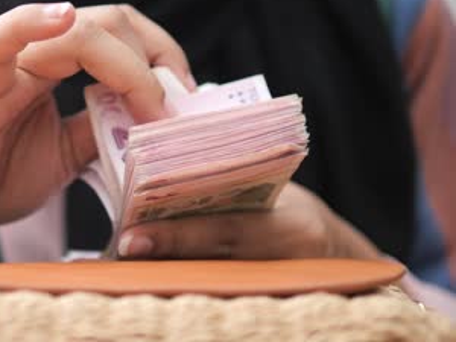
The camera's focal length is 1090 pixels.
- Along the viewing direction, how far away is the money, in centimeters? Roughly is fine. Digits only.
= 43
- Please report the distance between the lens and the spot at (23,72). I need it in centimeters. Roughly is fine. Digits only.
= 49
- Quick one: depth of the spot at (224,145), in centimeters? Roughly is fine. Digits only.
= 43
- Pick the farther one: the spot at (140,154) or the spot at (289,228).
= spot at (289,228)
